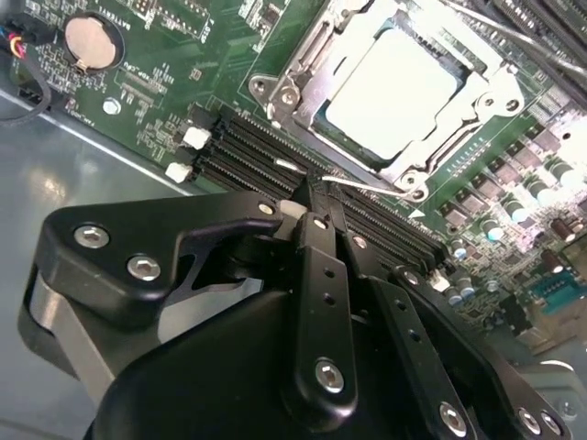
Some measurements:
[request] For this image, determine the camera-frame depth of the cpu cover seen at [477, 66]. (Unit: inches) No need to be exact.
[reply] 6 inches
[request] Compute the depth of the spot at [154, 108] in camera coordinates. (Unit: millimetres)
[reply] 166 millimetres
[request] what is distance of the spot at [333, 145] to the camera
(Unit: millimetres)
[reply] 166 millimetres
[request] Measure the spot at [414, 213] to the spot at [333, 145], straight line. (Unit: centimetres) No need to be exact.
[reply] 6 centimetres
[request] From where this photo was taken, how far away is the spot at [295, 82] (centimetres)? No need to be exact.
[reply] 15 centimetres
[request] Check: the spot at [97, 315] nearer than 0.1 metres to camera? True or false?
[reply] true
